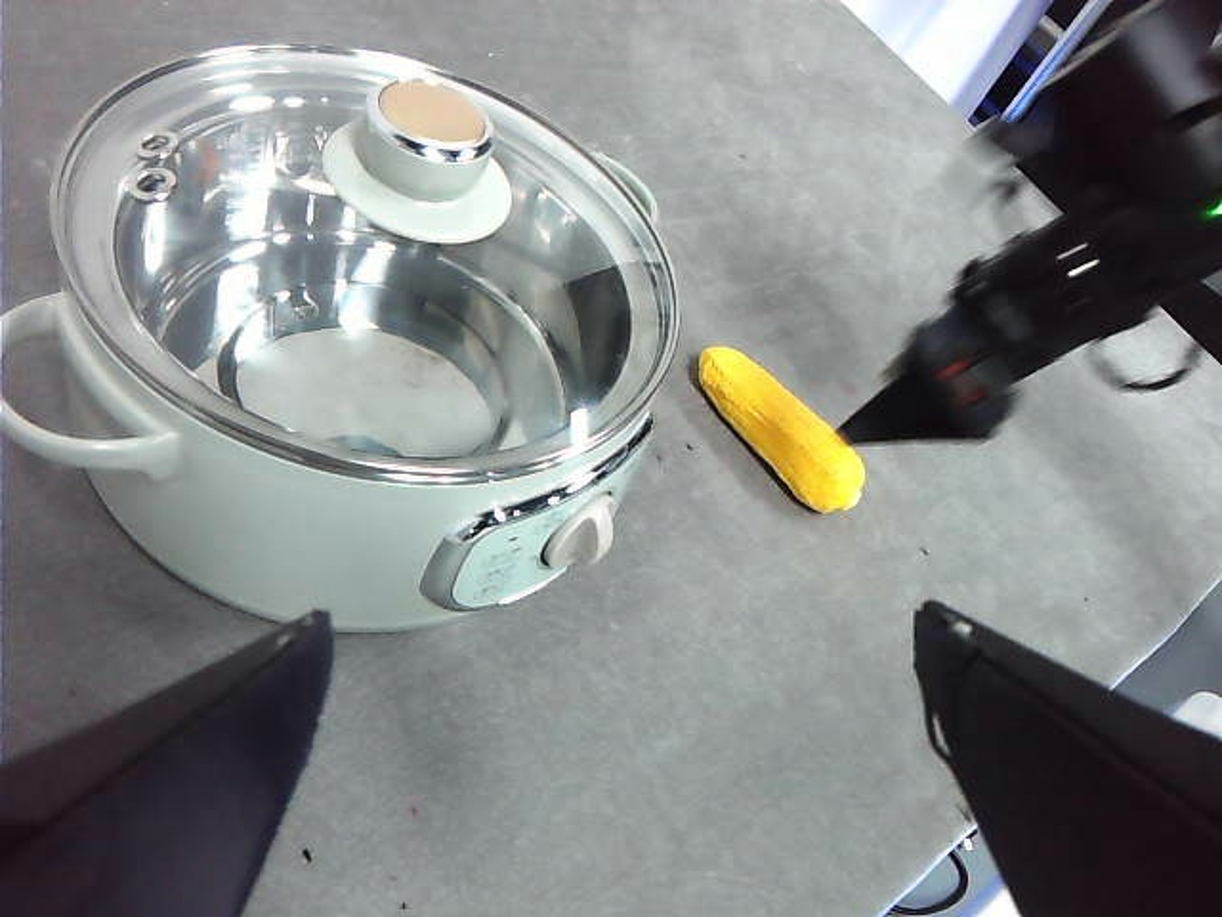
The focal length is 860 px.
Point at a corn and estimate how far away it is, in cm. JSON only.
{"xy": [821, 469], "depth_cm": 51.6}
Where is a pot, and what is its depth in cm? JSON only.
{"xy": [363, 319], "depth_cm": 47.2}
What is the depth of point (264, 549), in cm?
31.8
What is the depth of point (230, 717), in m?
0.102
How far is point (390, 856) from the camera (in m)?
0.346
